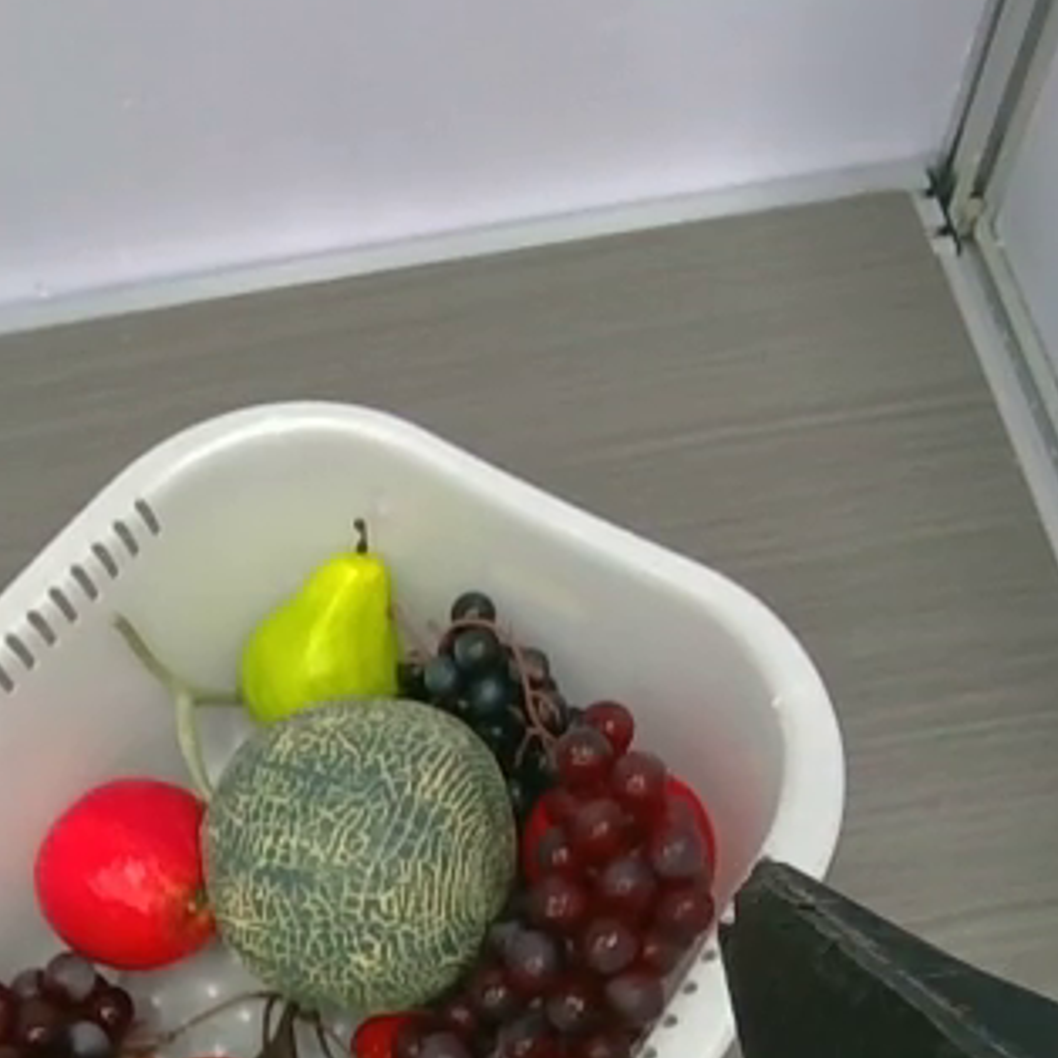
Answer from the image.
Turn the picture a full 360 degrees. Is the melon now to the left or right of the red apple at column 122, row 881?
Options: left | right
right
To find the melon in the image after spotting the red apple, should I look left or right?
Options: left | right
right
